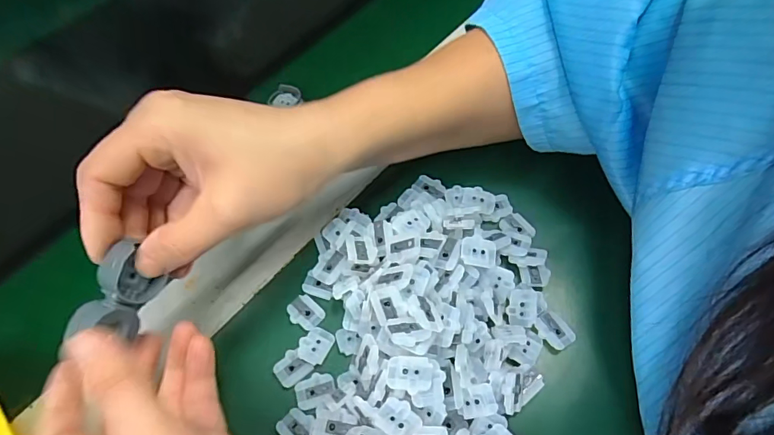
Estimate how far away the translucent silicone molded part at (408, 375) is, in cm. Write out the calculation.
Edge pixels: (386, 375), (433, 375)
Real span ~ 2.3 cm
Span in the image = 433 - 386 = 47 px
Focal length ~ 450 px
Distance from the camera = focal length * real span / span in the image = 450 * 2.3 / 47 = 22.0 cm
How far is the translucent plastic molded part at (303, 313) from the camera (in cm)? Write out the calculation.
Edge pixels: (292, 301), (319, 326)
Real span ~ 2.2 cm
Span in the image = sqrt((319 - 292)**2 + (326 - 301)**2) = 37 px
Distance from the camera = focal length * real span / span in the image = 450 * 2.2 / 37 = 26.8 cm
